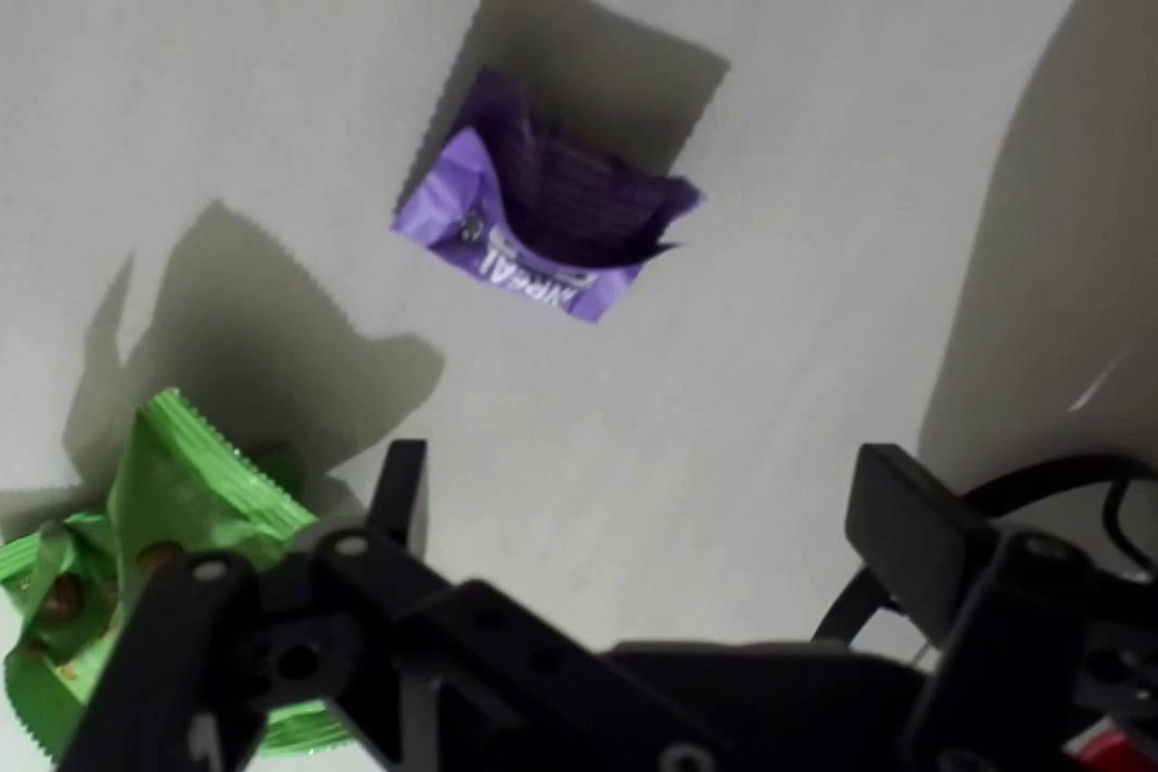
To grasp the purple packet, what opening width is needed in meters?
0.038
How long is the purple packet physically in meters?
0.056
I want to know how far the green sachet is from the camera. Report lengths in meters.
0.196
